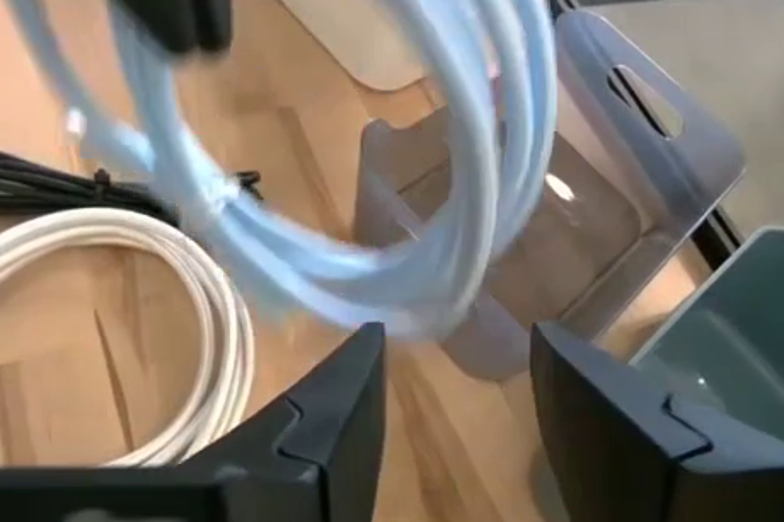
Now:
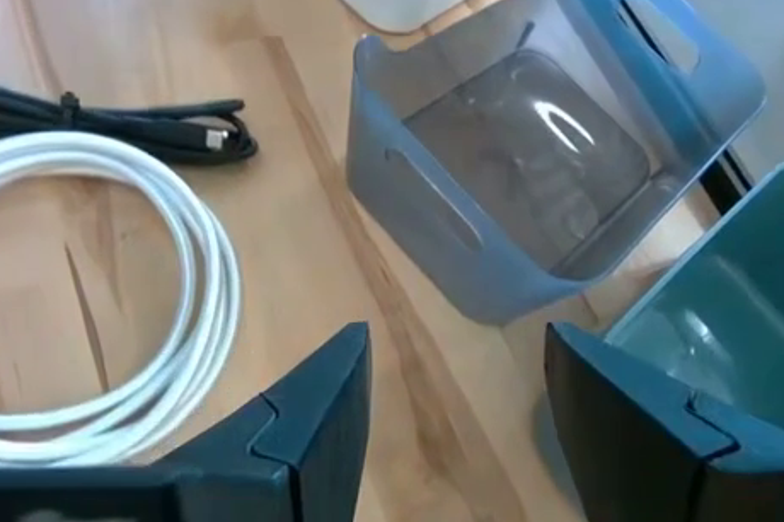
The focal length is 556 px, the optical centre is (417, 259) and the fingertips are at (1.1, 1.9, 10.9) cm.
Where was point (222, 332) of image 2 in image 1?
[238, 392]
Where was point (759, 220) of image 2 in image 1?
[746, 278]
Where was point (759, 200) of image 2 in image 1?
[744, 260]
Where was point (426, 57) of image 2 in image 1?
[427, 127]
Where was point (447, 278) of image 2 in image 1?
[448, 338]
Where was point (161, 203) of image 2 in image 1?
[181, 269]
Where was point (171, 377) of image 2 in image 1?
[193, 434]
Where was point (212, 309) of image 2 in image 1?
[230, 369]
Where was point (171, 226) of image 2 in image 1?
[190, 289]
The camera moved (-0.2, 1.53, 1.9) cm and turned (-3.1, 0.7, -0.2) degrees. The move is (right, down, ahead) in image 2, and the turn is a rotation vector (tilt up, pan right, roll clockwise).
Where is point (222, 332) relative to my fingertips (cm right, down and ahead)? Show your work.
In image 1: (238, 392)
Lens distortion: small
With the camera's turn undone = (238, 392) rotated by (3.1, -0.7, 0.2) degrees = (232, 360)
Disparity in y = 360 - 332 = 28 px
Pixels from centre = 360 - 259 = 101 px
Depth = (focal length · move down - pixels from centre · move ahead) / disparity = (556 · 1.53 - 101 · 1.9) / 28 = (850.68 - 191.9) / 28 = 658.78 / 28 = 23.5 cm
Right of the camera = (x - centre x) · depth / focal length = (222 - 417) · 23.5 / 556 = -8.2 cm
Down from the camera = (y - centre y) · depth / focal length = (332 - 259) · 23.5 / 556 = 3.1 cm
Offset = (right, down, depth) - fingertips = (-8.2, 3.1, 23.5) - (1.1, 1.9, 10.9) = (-9.3, 1.2, 12.6) cm
Between the fingers? no
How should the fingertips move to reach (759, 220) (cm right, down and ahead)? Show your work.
In image 1: (746, 278)
Lens distortion: small
With the camera's turn undone = (746, 278) rotated by (3.1, -0.7, 0.2) degrees = (737, 249)
Disparity in y = 249 - 220 = 29 px
Pixels from centre = 249 - 259 = -10 px
Depth = (focal length · move down - pixels from centre · move ahead) / disparity = (556 · 1.53 - (-10) · 1.9) / 29 = (850.68 - (-19)) / 29 = 869.68 / 29 = 30.0 cm
Right of the camera ≈ 18.7 cm
Down from the camera ≈ -2.1 cm
Offset = (right, down, depth) - fingertips = (18.7, -2.1, 30.0) - (1.1, 1.9, 10.9) = (17.6, -4.0, 19.1) cm
Between the fingers? no
